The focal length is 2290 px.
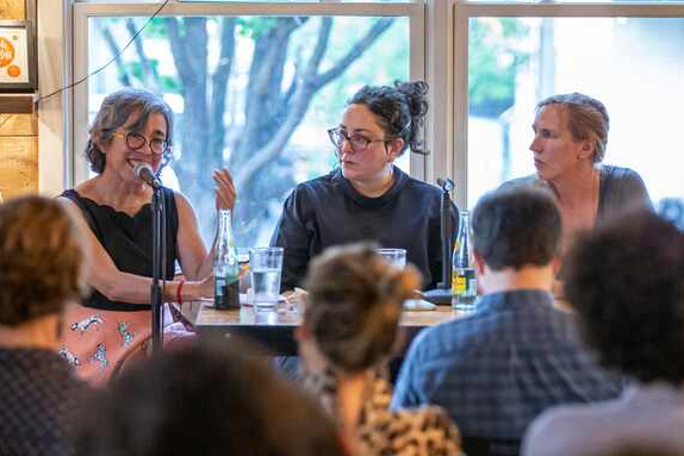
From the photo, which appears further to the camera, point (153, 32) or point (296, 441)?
point (153, 32)

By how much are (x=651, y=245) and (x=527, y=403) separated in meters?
0.89

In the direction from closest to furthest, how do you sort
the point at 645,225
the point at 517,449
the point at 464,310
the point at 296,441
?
the point at 296,441, the point at 645,225, the point at 517,449, the point at 464,310

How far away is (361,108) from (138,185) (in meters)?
0.75

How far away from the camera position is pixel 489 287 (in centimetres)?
412

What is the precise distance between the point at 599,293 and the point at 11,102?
4630mm

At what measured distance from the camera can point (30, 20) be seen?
25.0 ft

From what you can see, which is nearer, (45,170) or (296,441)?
(296,441)

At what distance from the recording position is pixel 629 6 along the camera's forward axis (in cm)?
816

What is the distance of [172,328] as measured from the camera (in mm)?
6880

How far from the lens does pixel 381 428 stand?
3122mm

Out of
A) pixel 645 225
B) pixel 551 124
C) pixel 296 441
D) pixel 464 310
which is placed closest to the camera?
pixel 296 441

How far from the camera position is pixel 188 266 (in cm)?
710

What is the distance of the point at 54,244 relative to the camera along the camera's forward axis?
11.1ft

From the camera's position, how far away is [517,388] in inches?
151

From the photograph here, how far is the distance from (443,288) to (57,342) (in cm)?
302

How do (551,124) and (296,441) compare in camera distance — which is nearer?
(296,441)

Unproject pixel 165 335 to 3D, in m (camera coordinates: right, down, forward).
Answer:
(-0.52, 0.32, 6.76)

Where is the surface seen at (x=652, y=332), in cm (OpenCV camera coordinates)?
(40, 14, 297)

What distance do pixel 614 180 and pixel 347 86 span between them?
4.28 ft

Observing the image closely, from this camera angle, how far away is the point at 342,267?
327cm

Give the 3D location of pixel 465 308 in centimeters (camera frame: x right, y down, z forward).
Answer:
(32, 21, 593)

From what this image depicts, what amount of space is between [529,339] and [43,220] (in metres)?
0.93
